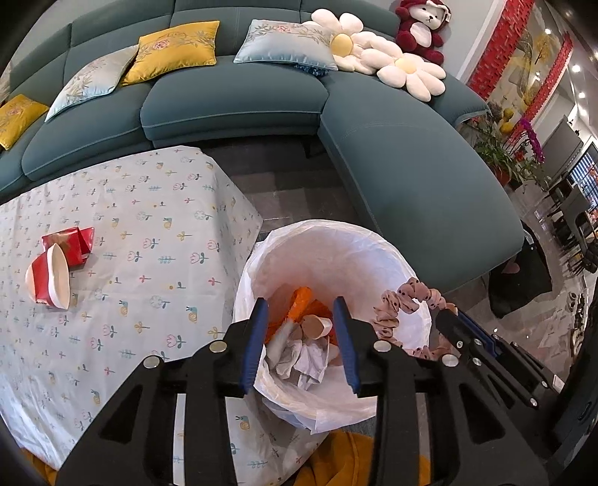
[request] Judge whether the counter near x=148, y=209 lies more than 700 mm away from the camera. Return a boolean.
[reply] false
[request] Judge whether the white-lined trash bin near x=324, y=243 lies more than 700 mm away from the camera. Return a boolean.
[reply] false
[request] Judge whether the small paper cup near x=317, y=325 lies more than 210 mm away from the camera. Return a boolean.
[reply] true
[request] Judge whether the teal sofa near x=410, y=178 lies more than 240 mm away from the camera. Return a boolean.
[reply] true
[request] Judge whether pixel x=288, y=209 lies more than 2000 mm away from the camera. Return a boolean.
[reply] false
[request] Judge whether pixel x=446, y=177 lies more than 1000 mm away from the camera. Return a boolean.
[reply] false
